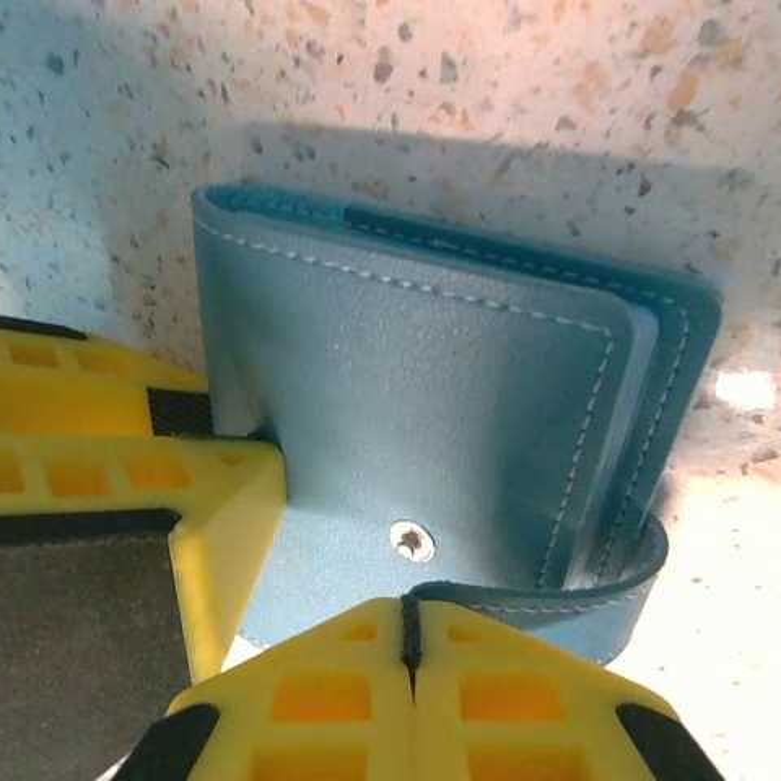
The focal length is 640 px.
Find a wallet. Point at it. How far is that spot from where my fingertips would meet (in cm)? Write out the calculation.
Where the fingertips would meet: pixel (415, 633), depth ≈ 9.3 cm
Wallet: pixel (471, 394), depth ≈ 9.4 cm
Forward = object depth − fingertip depth = 9.4 − 9.3 = 0.1 cm
Right of the fingertips ≈ 0.8 cm
Down from the fingertips ≈ -3.5 cm
Distance = √(forward² + right² + down²) = √(0.1² + 0.8² + (-3.5)²) = 3.6 cm
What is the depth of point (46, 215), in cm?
13.0
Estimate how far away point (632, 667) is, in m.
0.130
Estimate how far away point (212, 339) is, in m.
0.112
